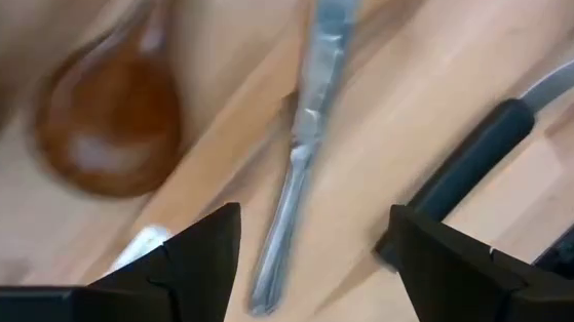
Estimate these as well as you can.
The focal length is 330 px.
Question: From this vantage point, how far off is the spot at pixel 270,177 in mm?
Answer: 176

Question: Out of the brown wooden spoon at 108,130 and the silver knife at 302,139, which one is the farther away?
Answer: silver knife

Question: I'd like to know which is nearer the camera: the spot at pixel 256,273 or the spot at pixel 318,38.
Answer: spot at pixel 318,38

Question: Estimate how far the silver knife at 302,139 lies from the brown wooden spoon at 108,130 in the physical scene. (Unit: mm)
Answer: 90

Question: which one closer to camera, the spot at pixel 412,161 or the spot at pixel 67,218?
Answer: spot at pixel 67,218

